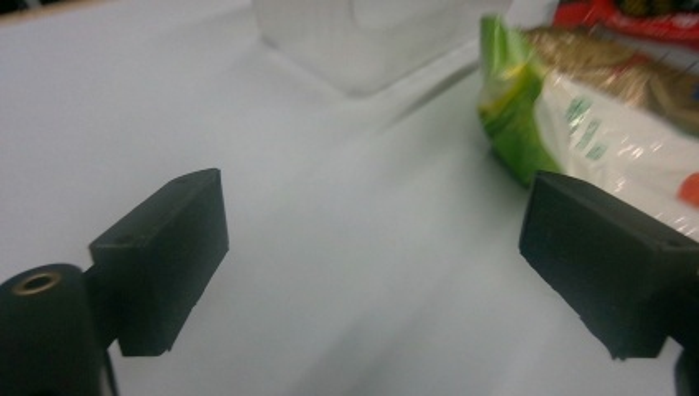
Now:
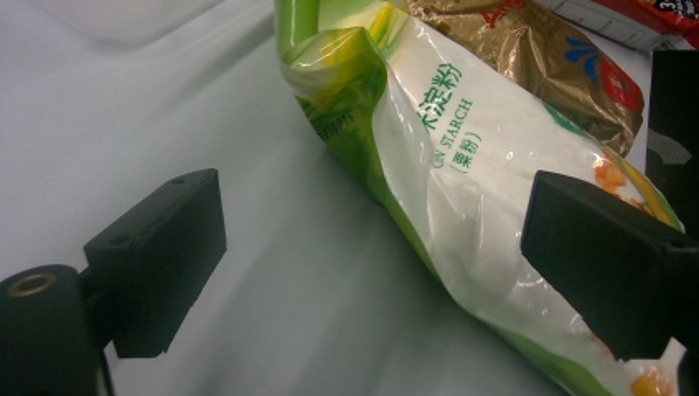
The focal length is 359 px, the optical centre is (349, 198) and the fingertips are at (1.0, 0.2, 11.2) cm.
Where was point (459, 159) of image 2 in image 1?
[590, 156]
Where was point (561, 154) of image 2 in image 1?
[682, 155]
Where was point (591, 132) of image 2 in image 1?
out of view
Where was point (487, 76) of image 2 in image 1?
[613, 104]
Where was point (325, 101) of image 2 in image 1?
[499, 107]
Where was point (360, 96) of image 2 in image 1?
[522, 103]
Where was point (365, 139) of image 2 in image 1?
[523, 132]
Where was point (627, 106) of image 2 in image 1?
out of view
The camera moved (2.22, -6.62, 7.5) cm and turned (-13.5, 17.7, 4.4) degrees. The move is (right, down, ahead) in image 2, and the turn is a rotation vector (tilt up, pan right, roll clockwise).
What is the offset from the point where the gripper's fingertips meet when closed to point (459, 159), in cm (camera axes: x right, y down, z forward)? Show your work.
Same point in image 1: (590, 156)
Lens distortion: small
Without the rotation = (590, 156) rotated by (13.5, -17.7, -4.4) degrees = (455, 65)
Shift in y = 65 - 159 = -94 px
Pixels from centre = 65 - 198 = -133 px
Depth = (focal length * move down - pixels from centre * move ahead) / shift = (359 * (-6.62) - (-133) * 7.5) / (-94) = (-2376.58 - (-997.5)) / (-94) = -1379.08 / (-94) = 14.7 cm
Right of the camera = (x - centre x) * depth / focal length = (459 - 349) * 14.7 / 359 = 4.5 cm
Down from the camera = (y - centre y) * depth / focal length = (159 - 198) * 14.7 / 359 = -1.6 cm
Offset = (right, down, depth) - fingertips = (4.5, -1.6, 14.7) - (1.0, 0.2, 11.2) = (3.5, -1.8, 3.5) cm
If I closed now, would that point be between the fingertips? no
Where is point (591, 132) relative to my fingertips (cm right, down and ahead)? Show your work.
Same point in image 1: out of view, so can't triangulate
Depth: about 18.3 cm
Right of the camera = (x - centre x) * depth / focal length = (591 - 349) * 18.3 / 359 = 12.3 cm
Down from the camera = (y - centre y) * depth / focal length = (132 - 198) * 18.3 / 359 = -3.4 cm
Offset = (right, down, depth) - fingertips = (12.3, -3.4, 18.3) - (1.0, 0.2, 11.2) = (11.3, -3.6, 7.1) cm
If I closed now, would that point be between the fingertips? no
